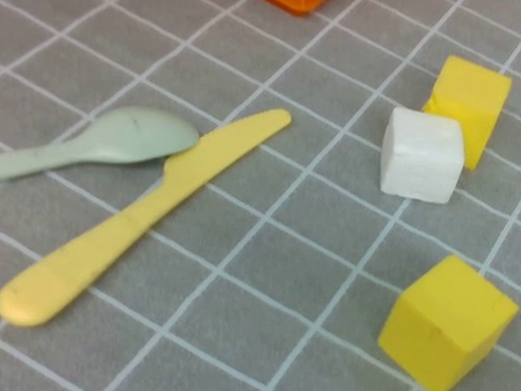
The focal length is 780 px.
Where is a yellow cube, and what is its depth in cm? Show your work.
Location: (447, 321)
Edges: (403, 367), (486, 280)
Span in pixels = √((486 − 403)² + (367 − 280)²) = 120 px
True span ≈ 4.8 cm
Depth = focal length × true span / span in pixels = 780 × 4.8 / 120 = 31.2 cm
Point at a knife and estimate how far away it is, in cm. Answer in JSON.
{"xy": [53, 282], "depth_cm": 30.2}
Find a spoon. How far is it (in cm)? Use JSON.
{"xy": [131, 134], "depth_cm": 35.7}
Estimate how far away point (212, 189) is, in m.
0.36
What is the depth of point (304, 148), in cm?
39.0
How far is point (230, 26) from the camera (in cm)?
43.5
